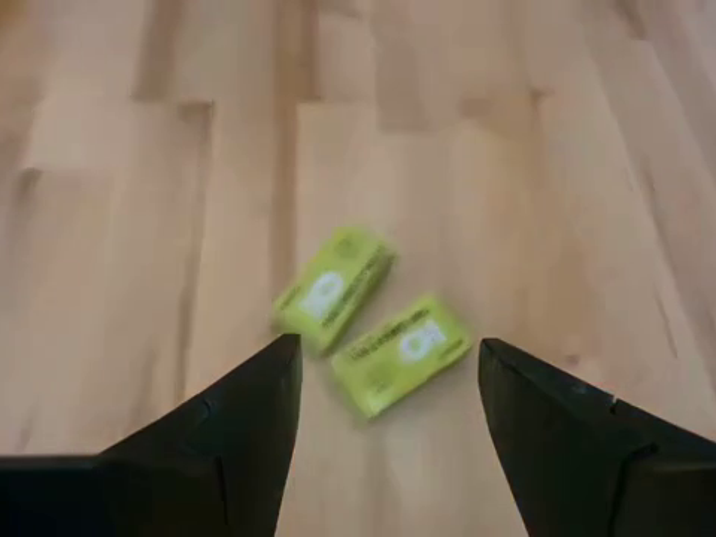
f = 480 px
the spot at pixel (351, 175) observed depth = 24.6 cm
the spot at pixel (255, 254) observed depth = 22.3 cm
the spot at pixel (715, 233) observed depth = 25.2 cm
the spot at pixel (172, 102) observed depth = 25.8 cm
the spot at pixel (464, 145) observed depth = 26.2 cm
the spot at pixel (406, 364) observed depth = 19.4 cm
